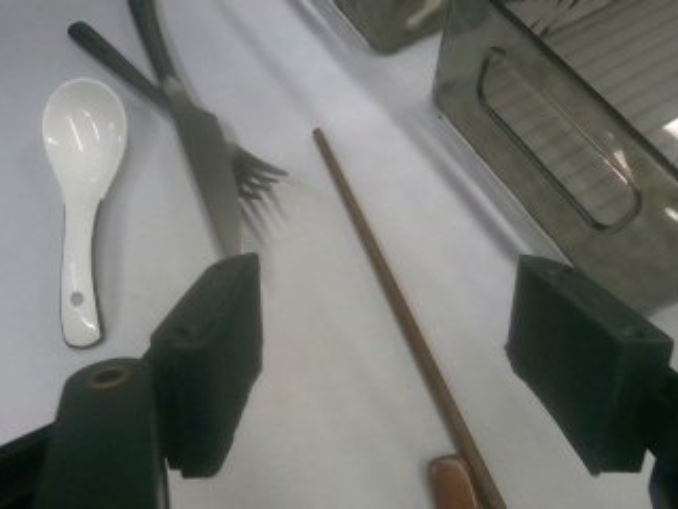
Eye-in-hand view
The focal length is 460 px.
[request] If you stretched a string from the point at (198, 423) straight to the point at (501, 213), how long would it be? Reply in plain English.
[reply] A straight line from the point at (198, 423) to the point at (501, 213) would be 184 millimetres long.
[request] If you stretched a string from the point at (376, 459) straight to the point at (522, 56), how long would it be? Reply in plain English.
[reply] A straight line from the point at (376, 459) to the point at (522, 56) would be 161 millimetres long.
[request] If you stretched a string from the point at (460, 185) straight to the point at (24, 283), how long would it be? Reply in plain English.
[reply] A straight line from the point at (460, 185) to the point at (24, 283) would be 213 millimetres long.
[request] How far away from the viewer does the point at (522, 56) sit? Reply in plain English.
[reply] The z-distance from the camera to the point at (522, 56) is 167 millimetres.
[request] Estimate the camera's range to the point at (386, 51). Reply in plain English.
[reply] The point at (386, 51) has a depth from the camera of 261 millimetres.
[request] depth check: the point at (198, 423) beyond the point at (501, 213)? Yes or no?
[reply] no
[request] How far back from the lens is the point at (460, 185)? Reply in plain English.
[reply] The range from the camera to the point at (460, 185) is 225 millimetres.
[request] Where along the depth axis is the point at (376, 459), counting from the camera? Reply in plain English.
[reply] The estimated depth of the point at (376, 459) from the camera is 178 millimetres.
